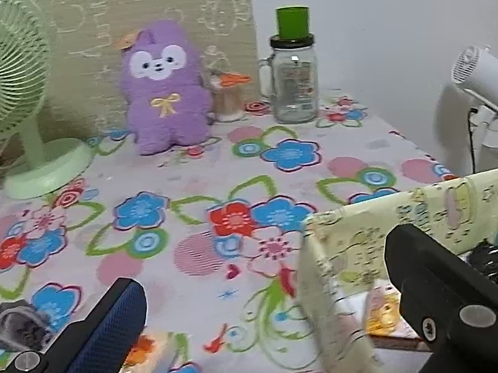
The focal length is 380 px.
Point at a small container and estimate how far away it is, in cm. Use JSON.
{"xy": [294, 92], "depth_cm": 59.3}
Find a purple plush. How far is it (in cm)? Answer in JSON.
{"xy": [161, 81], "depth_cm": 53.8}
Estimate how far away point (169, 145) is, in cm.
56.3
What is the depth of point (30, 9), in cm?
34.6
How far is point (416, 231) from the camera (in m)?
0.098
